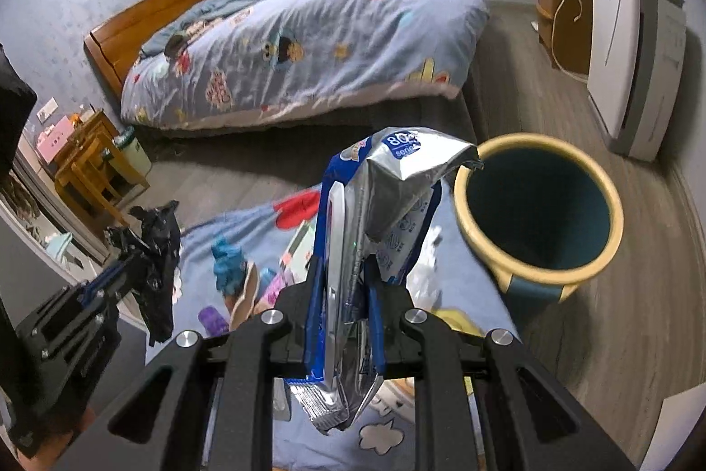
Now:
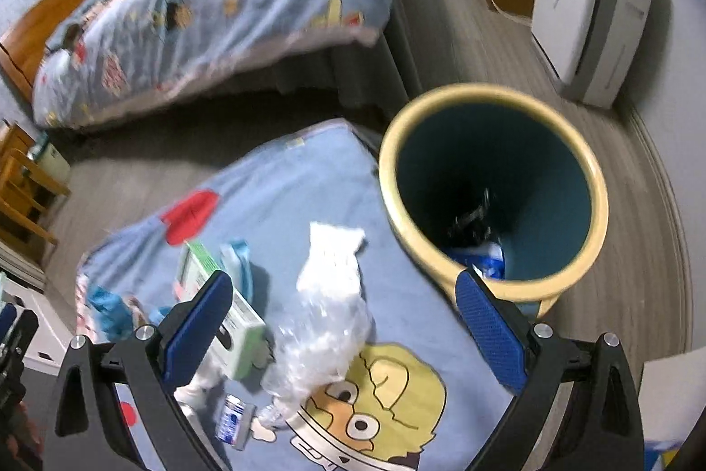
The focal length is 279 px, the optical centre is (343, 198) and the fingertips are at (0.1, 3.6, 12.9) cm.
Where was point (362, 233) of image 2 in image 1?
[439, 231]
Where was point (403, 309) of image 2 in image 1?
[463, 285]
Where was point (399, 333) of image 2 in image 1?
[459, 302]
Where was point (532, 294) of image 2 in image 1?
[556, 280]
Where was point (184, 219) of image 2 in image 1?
[294, 210]
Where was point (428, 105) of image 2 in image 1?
[491, 148]
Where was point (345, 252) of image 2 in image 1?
[426, 241]
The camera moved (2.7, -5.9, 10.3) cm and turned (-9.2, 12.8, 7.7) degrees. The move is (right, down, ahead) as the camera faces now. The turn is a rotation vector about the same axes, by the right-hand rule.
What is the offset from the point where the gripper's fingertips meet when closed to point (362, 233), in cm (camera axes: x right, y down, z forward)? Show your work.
In image 1: (439, 231)
Lens distortion: small
Without the rotation = (439, 231) rotated by (9.2, -12.8, -7.7) degrees = (374, 177)
Shift in y = 177 - 233 = -56 px
Pixels from centre = 177 - 198 = -21 px
Depth = (focal length * move down - pixels from centre * move ahead) / shift = (279 * (-5.9) - (-21) * 10.3) / (-56) = (-1646.1 - (-216.3)) / (-56) = -1429.8 / (-56) = 25.5 cm
Right of the camera = (x - centre x) * depth / focal length = (362 - 343) * 25.5 / 279 = 1.7 cm
Down from the camera = (y - centre y) * depth / focal length = (233 - 198) * 25.5 / 279 = 3.2 cm
From the fingertips = (right, down, depth) - fingertips = (1.7, 3.2, 25.5) - (0.1, 3.6, 12.9) = (1.6, -0.4, 12.6) cm
Would closing now pinch that exact spot? no
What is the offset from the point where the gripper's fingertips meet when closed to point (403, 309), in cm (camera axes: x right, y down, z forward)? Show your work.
In image 1: (463, 285)
Lens distortion: large, but it mostly cancels out here
Without the rotation = (463, 285) rotated by (9.2, -12.8, -7.7) degrees = (399, 223)
Shift in y = 223 - 309 = -86 px
Pixels from centre = 223 - 198 = 25 px
Depth = (focal length * move down - pixels from centre * move ahead) / shift = (279 * (-5.9) - 25 * 10.3) / (-86) = (-1646.1 - 257.5) / (-86) = -1903.6 / (-86) = 22.1 cm
Right of the camera ~ 5.1 cm
Down from the camera ~ 9.6 cm
From the fingertips = (right, down, depth) - fingertips = (5.1, 9.6, 22.1) - (0.1, 3.6, 12.9) = (5.0, 6.0, 9.2) cm
Would closing now pinch that exact spot? no
